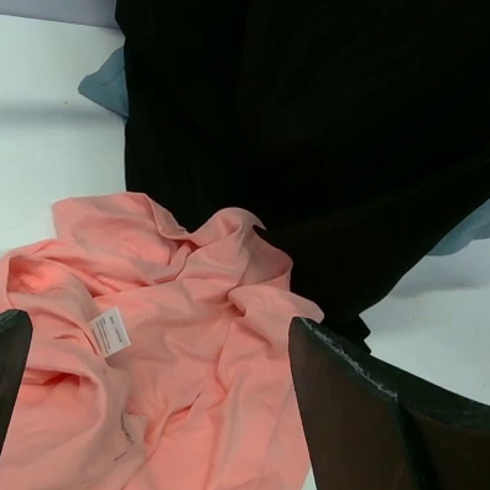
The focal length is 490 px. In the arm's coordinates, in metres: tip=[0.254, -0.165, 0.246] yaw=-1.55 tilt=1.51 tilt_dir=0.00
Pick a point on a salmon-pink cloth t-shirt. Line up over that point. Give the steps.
Salmon-pink cloth t-shirt: pixel (160, 452)
Going straight down, the gripper lands at: (77, 442)
Offset right in the image ~ 0.077 m
Offset up in the image ~ 0.026 m (measured in the arm's xy plane; from this camera angle, the point appears below the landing spot)
Image right, in the arm's axes = (cos(yaw), sin(yaw)) = (cos(-1.55), sin(-1.55)) = (0.021, -1.000)
Image up, in the arm's axes = (-sin(yaw), cos(yaw)) = (1.000, 0.021)
Move = offset right * image right + offset up * image up = 0.077 * (0.021, -1.000) + 0.026 * (1.000, 0.021) = (0.028, -0.076) m
Target = tip + move = (0.254, -0.165) + (0.028, -0.076) = (0.282, -0.241) m
Distance to move = sqrt(0.028**2 + (-0.076)**2) = 0.081 m
Lined up before moving (within 0.02 m)? 0.081 >= 0.02, so no
